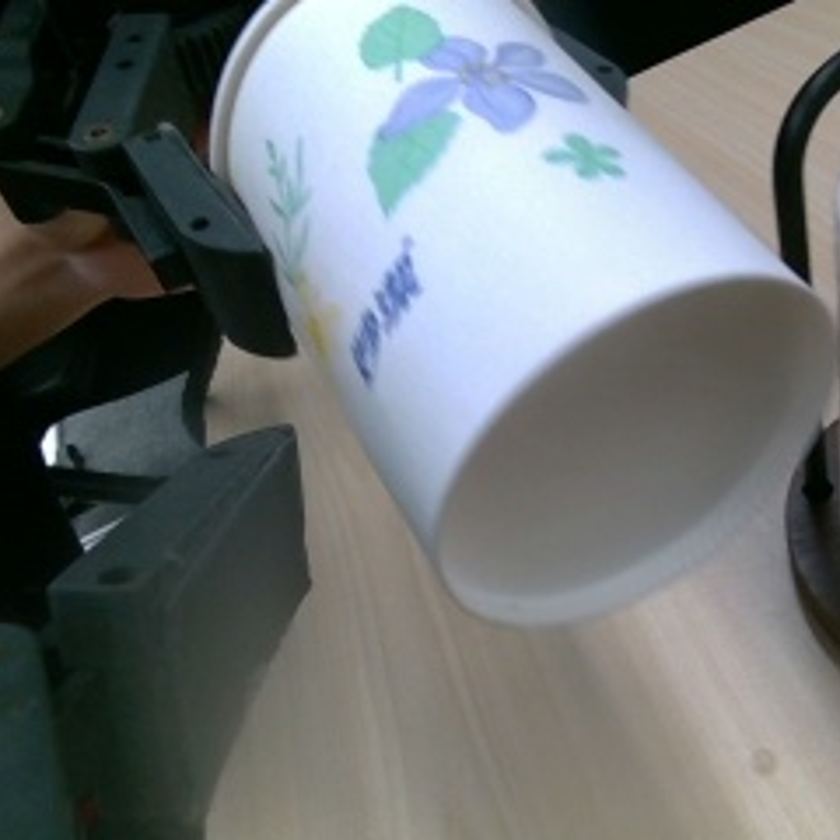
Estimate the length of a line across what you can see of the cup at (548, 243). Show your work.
True size ≈ 4.8 cm
Opposite edges: (332, 374), (680, 165)
Size in pixels = √((680 - 332)² + (374 - 165)²) = 406 px
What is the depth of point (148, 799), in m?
0.066
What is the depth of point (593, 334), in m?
0.073
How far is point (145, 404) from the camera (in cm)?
162.9
